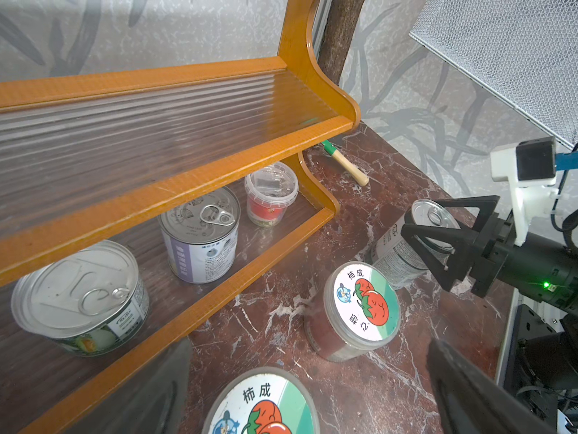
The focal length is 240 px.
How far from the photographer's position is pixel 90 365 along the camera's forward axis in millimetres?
235

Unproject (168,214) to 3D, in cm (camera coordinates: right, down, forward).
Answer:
(-11.1, -0.2, 23.6)

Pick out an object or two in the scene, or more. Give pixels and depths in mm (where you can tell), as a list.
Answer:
- clear cup (271, 193)
- taller labelled tin (201, 233): 233 mm
- short pull-tab tin (81, 297): 201 mm

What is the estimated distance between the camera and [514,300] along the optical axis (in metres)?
0.42

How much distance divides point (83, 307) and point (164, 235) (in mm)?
73

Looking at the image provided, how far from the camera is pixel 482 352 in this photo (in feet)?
1.14

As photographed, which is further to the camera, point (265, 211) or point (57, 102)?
point (265, 211)

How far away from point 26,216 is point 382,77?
0.72 meters

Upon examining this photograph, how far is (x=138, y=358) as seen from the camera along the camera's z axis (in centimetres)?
23.0

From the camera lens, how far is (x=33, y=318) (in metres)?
0.18

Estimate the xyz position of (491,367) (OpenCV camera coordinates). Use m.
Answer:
(0.299, 0.208, 0.338)

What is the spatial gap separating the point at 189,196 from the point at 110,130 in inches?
3.39

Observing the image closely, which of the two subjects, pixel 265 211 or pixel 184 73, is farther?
pixel 265 211

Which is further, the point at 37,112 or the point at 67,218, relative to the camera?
the point at 37,112

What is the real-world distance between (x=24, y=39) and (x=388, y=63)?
685 mm

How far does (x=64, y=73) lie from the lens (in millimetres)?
406

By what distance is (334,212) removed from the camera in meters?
0.39

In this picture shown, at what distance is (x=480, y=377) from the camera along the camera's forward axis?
2.66 inches
